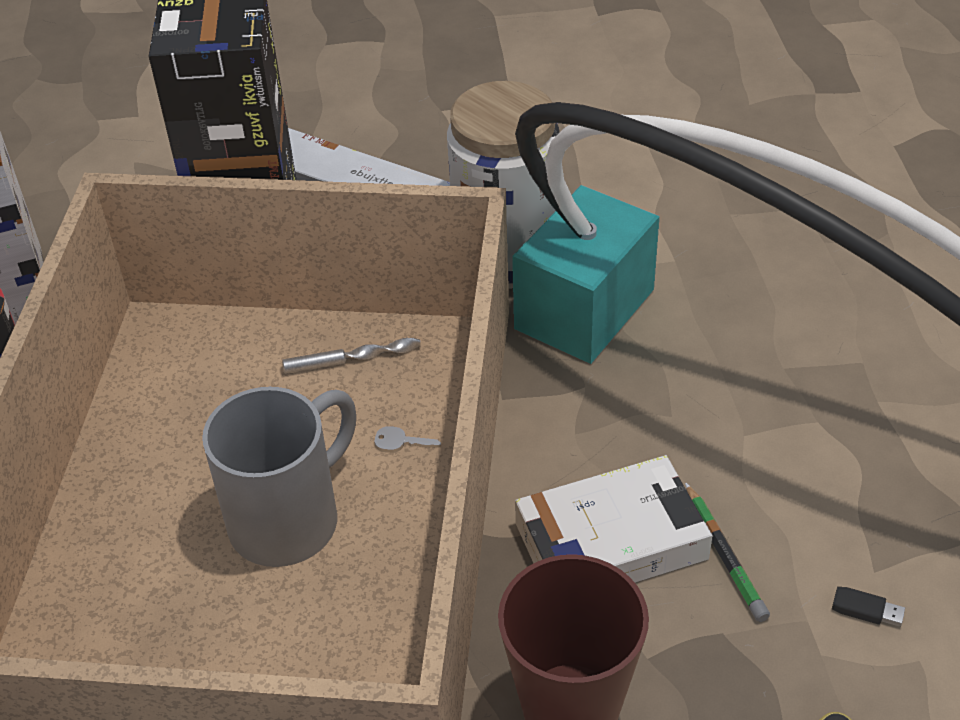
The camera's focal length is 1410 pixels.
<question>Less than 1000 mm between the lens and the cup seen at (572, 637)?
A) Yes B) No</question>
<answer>A</answer>
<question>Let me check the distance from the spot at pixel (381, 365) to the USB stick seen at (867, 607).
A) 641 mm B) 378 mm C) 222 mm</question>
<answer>B</answer>
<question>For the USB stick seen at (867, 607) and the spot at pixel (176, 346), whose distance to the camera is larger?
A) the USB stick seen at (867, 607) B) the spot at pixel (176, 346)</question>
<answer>B</answer>
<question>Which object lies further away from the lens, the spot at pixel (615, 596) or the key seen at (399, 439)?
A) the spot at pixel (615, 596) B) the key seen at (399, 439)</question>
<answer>B</answer>
